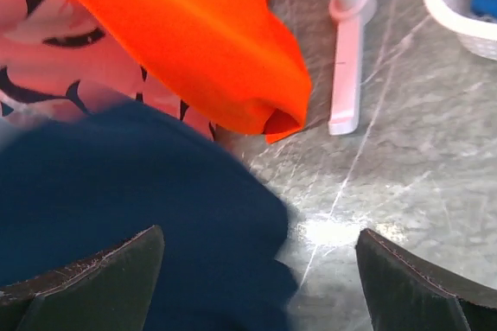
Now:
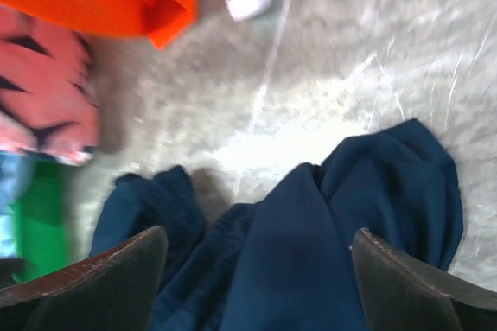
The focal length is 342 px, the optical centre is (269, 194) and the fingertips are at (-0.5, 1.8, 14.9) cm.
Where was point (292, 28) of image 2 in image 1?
[371, 145]
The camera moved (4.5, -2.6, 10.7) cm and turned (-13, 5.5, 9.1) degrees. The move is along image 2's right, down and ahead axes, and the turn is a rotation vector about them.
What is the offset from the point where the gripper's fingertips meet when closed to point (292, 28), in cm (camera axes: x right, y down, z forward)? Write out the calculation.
Same point in image 1: (371, 145)
Lens distortion: small
With the camera's turn undone = (371, 145) rotated by (13, -5.5, -9.1) degrees = (326, 50)
Disparity in x = 326 − 292 = 34 px
Pixels from centre = 326 − 269 = 57 px
Depth = (focal length × move right − pixels from centre × move ahead) ÷ disparity = (342 × 4.5 − 57 × 10.7) ÷ 34 = (1539 − 609.9) ÷ 34 = 929.1 ÷ 34 = 27.3 cm
Right of the camera ≈ 1.8 cm
Down from the camera ≈ -13.5 cm
Offset = (right, down, depth) − fingertips = (1.8, -13.5, 27.3) − (-0.5, 1.8, 14.9) = (2.3, -15.3, 12.4) cm
Would the fingertips close on that exact spot? no
